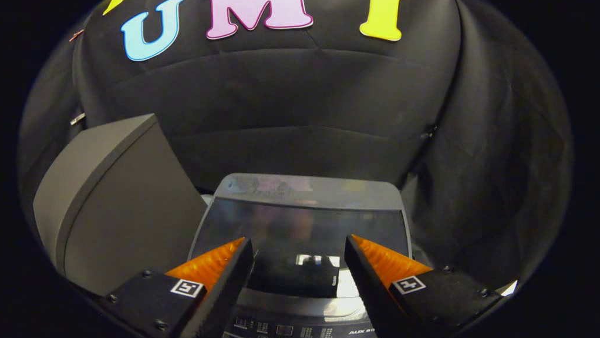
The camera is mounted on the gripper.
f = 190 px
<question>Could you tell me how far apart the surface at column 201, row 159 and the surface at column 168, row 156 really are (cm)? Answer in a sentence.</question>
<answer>The direct distance between the surface at column 201, row 159 and the surface at column 168, row 156 works out to 61.8 cm.</answer>
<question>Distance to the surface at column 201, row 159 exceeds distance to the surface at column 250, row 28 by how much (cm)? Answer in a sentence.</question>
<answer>The range offset of the surface at column 201, row 159 beyond the surface at column 250, row 28 is 38.3 cm.</answer>
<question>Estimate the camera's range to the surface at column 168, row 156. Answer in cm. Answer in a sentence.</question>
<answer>By my estimate, the surface at column 168, row 156 is 25.5 cm from the camera.</answer>
